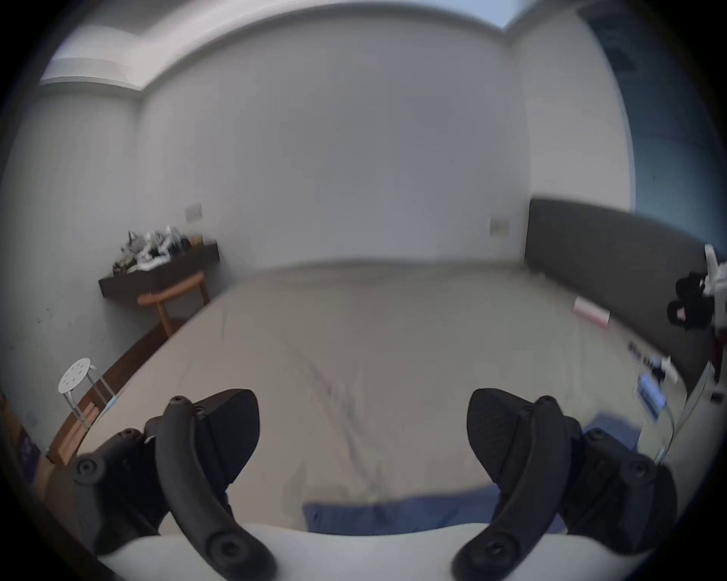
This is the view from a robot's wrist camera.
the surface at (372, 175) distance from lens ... 1331 millimeters
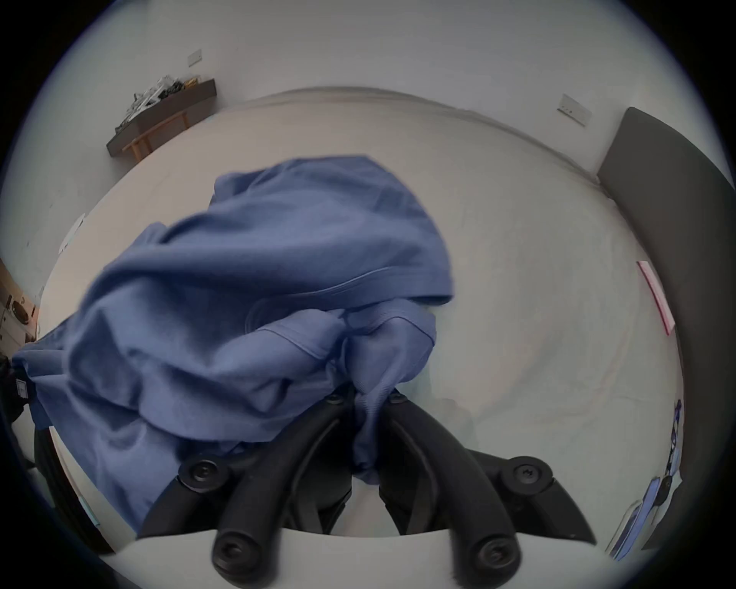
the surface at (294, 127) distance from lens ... 372 millimeters
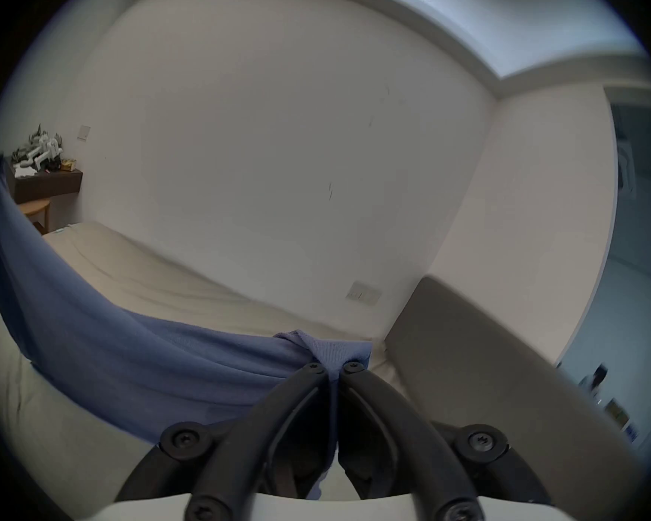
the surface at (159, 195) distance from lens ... 844 millimeters
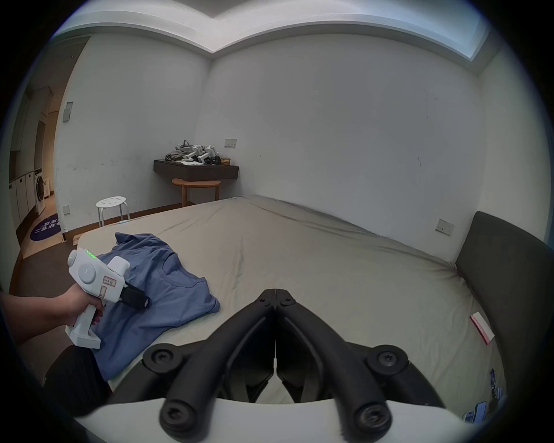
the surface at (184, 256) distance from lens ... 524 millimeters
